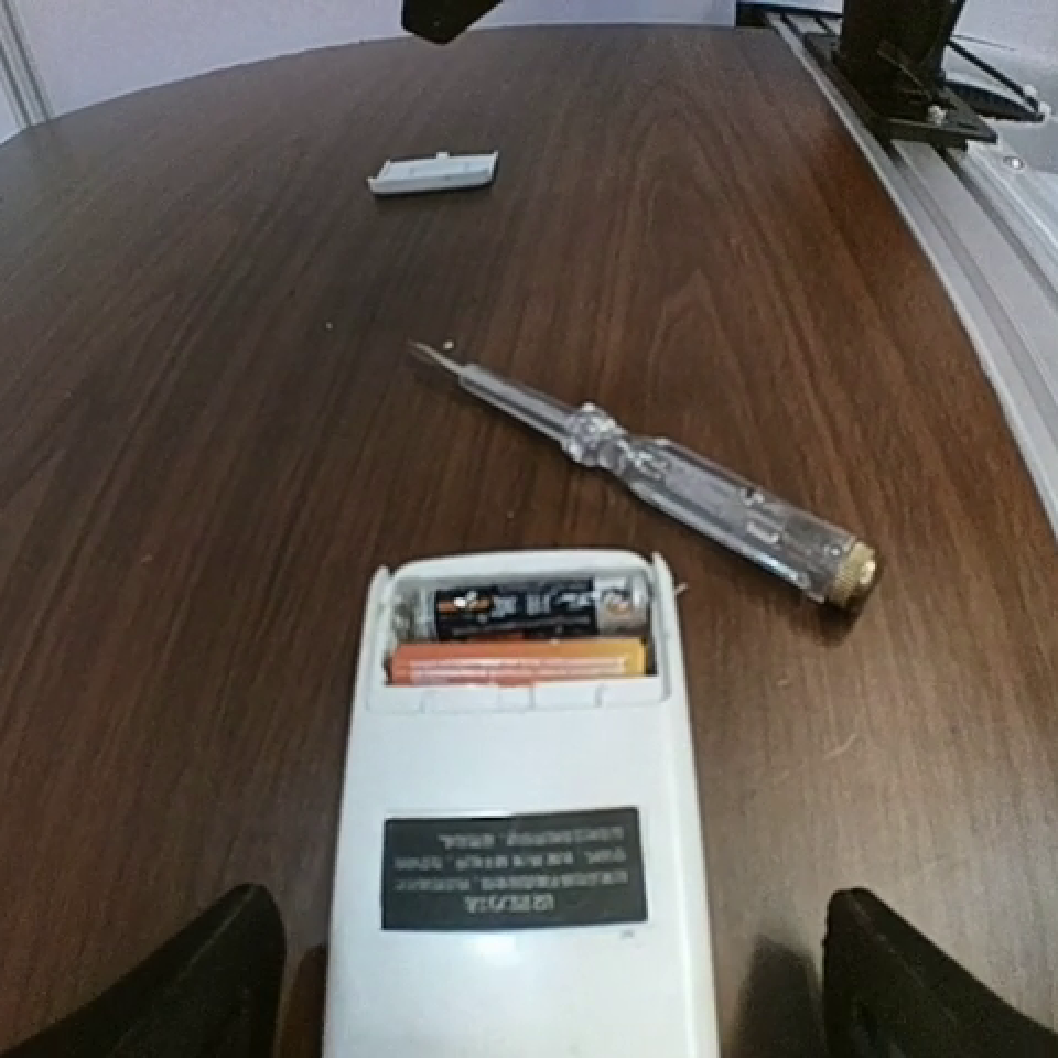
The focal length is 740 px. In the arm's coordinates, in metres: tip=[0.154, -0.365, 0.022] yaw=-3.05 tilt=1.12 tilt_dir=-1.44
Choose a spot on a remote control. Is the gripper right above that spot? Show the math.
Remote control: at (521, 860)
Where the gripper would land: (551, 935)
Gap right in the image ~ -0.004 m
Gap up in the image ~ 0.010 m
Image right, in the arm's axes = (cos(yaw), sin(yaw)) = (cos(-3.05), sin(-3.05)) = (-0.996, -0.091)
Image up, in the arm's axes = (-sin(yaw), cos(yaw)) = (0.091, -0.996)
Move = gap right * image right + gap up * image up = -0.004 * (-0.996, -0.091) + 0.010 * (0.091, -0.996) = (0.005, -0.010) m
New position = tip + move = (0.154, -0.365) + (0.005, -0.010) = (0.159, -0.375) m
Length of the move = sqrt(0.005**2 + (-0.010)**2) = 0.011 m
Lined up (within 0.02 m)? 0.011 < 0.02, so yes
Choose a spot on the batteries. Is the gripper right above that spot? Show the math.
Batteries: at (525, 629)
Where the gripper would land: (551, 935)
Gap right in the image ~ -0.004 m
Gap up in the image ~ 0.053 m
Image right, in the arm's axes = (cos(yaw), sin(yaw)) = (cos(-3.05), sin(-3.05)) = (-0.996, -0.091)
Image up, in the arm's axes = (-sin(yaw), cos(yaw)) = (0.091, -0.996)
Move = gap right * image right + gap up * image up = -0.004 * (-0.996, -0.091) + 0.053 * (0.091, -0.996) = (0.009, -0.052) m
New position = tip + move = (0.154, -0.365) + (0.009, -0.052) = (0.163, -0.417) m
Length of the move = sqrt(0.009**2 + (-0.052)**2) = 0.053 m
Lined up (within 0.02 m)? 0.053 >= 0.02, so no
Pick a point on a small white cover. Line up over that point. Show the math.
Small white cover: at (433, 170)
Where the gripper would land: (551, 935)
Gap right in the image ~ -0.050 m
Gap up in the image ~ 0.280 m
Image right, in the arm's axes = (cos(yaw), sin(yaw)) = (cos(-3.05), sin(-3.05)) = (-0.996, -0.091)
Image up, in the arm's axes = (-sin(yaw), cos(yaw)) = (0.091, -0.996)
Move = gap right * image right + gap up * image up = -0.050 * (-0.996, -0.091) + 0.280 * (0.091, -0.996) = (0.075, -0.274) m
New position = tip + move = (0.154, -0.365) + (0.075, -0.274) = (0.229, -0.639) m
Length of the move = sqrt(0.075**2 + (-0.274)**2) = 0.284 m
Lined up before moving (within 0.02 m)? 0.284 >= 0.02, so no
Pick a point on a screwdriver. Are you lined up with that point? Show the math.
Screwdriver: at (657, 468)
Where the gripper would land: (551, 935)
Gap right in the image ~ 0.022 m
Gap up in the image ~ 0.094 m
Image right, in the arm's axes = (cos(yaw), sin(yaw)) = (cos(-3.05), sin(-3.05)) = (-0.996, -0.091)
Image up, in the arm's axes = (-sin(yaw), cos(yaw)) = (0.091, -0.996)
Move = gap right * image right + gap up * image up = 0.022 * (-0.996, -0.091) + 0.094 * (0.091, -0.996) = (-0.013, -0.096) m
New position = tip + move = (0.154, -0.365) + (-0.013, -0.096) = (0.141, -0.461) m
Length of the move = sqrt((-0.013)**2 + (-0.096)**2) = 0.097 m
Lined up (within 0.02 m)? 0.097 >= 0.02, so no
